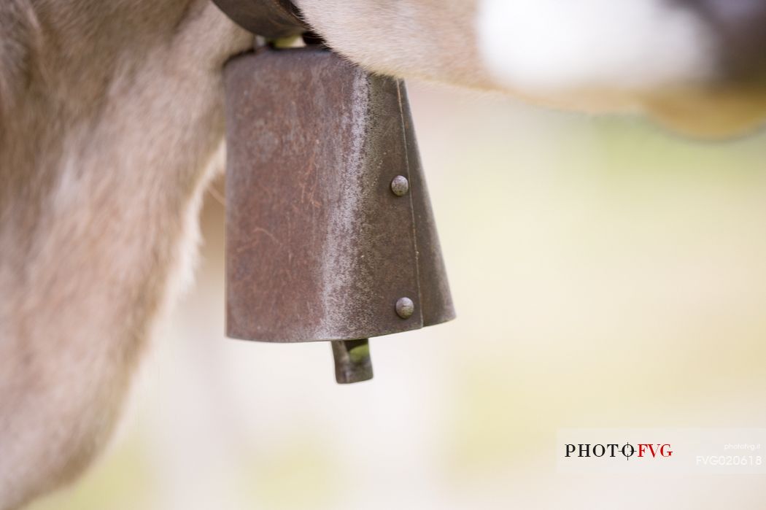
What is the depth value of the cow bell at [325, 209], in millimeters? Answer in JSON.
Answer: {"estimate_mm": 543}
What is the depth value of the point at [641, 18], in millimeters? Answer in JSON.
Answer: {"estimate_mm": 440}
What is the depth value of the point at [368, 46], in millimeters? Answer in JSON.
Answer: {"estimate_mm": 531}
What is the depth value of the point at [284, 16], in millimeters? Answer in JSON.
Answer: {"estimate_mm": 554}
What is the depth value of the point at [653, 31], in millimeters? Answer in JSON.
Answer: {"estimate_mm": 438}
